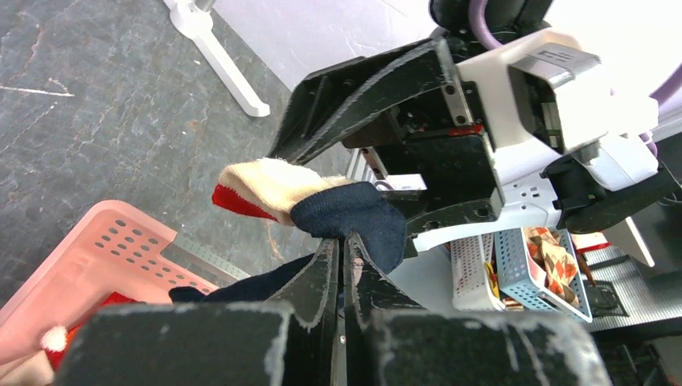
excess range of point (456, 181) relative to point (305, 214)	9.4 centimeters.
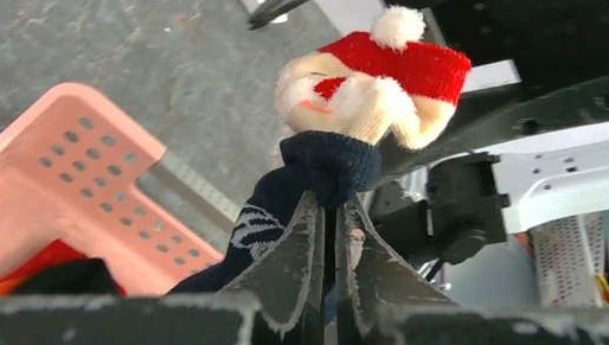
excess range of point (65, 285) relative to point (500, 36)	8.2 centimeters.
